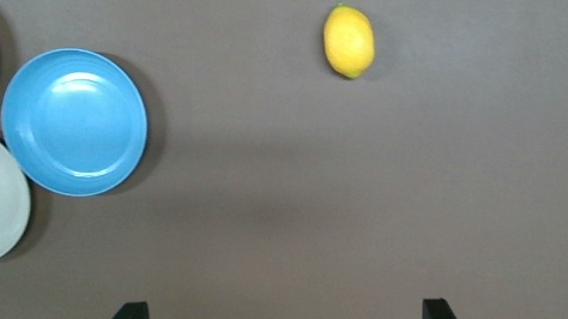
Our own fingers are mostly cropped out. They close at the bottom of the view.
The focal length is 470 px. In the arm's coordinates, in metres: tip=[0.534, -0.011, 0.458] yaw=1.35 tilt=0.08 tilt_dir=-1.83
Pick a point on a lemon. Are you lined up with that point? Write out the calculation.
Lemon: pixel (348, 34)
Going straight down, the gripper lands at: (333, 143)
Error right in the picture ≈ 0.021 m
Error up in the picture ≈ 0.137 m
Picture right, in the arm's axes = (cos(yaw), sin(yaw)) = (cos(1.35), sin(1.35)) = (0.219, 0.976)
Picture up, in the arm's axes = (-sin(yaw), cos(yaw)) = (-0.976, 0.219)
Move = error right * picture right + error up * picture up = 0.021 * (0.219, 0.976) + 0.137 * (-0.976, 0.219) = (-0.129, 0.050) m
Goal = tip + move = (0.534, -0.011) + (-0.129, 0.050) = (0.405, 0.039) m
Length of the move = sqrt((-0.129)^2 + 0.050^2) = 0.138 m
Lined up (within 0.02 m)? 0.138 >= 0.02, so no
